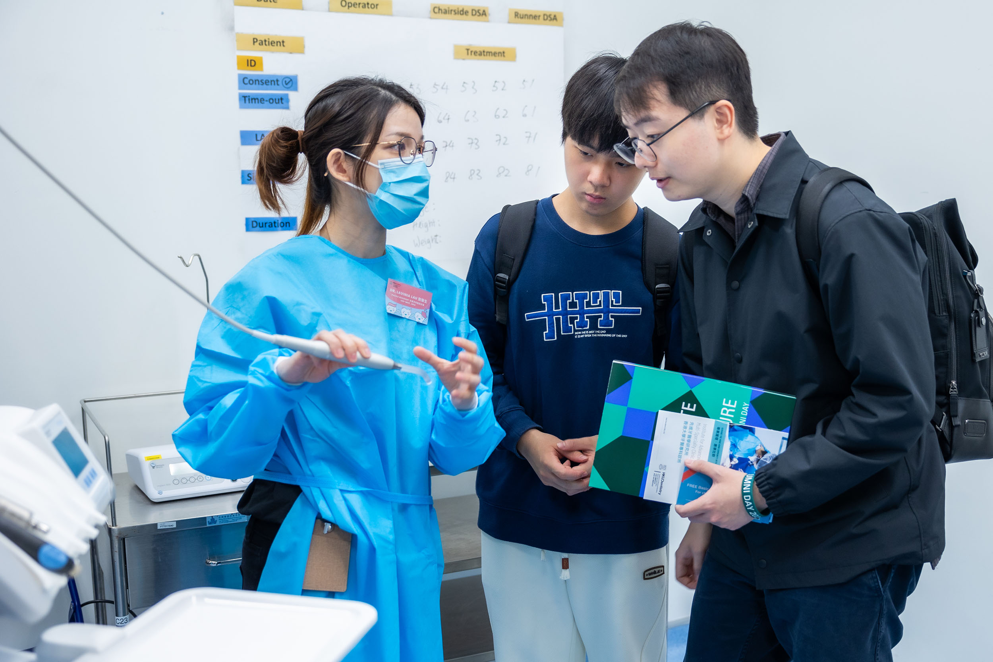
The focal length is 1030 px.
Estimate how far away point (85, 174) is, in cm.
217.4
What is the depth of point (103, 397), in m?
2.242
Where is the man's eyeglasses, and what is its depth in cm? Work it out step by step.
Pixel: (646, 147)
Edges: (621, 157), (719, 100)
Apparent span = sqrt((719 - 621)^2 + (157 - 100)^2) = 113 px
Actual span: about 17.3 cm
Distance = focal length * actual span / apparent span = 1030 * 17.3 / 113 = 157.7 cm
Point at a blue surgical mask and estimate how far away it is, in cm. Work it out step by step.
Pixel: (398, 191)
Edges: (383, 226), (418, 154)
Apparent span = sqrt((418 - 383)^2 + (226 - 154)^2) = 80 px
Actual span: about 11.8 cm
Distance = focal length * actual span / apparent span = 1030 * 11.8 / 80 = 151.9 cm
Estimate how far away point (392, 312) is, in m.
1.521
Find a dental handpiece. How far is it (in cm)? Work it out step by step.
Pixel: (358, 361)
Edges: (253, 333), (430, 377)
Apparent span = sqrt((430 - 253)^2 + (377 - 333)^2) = 182 px
Actual span: about 21.7 cm
Distance = focal length * actual span / apparent span = 1030 * 21.7 / 182 = 122.8 cm
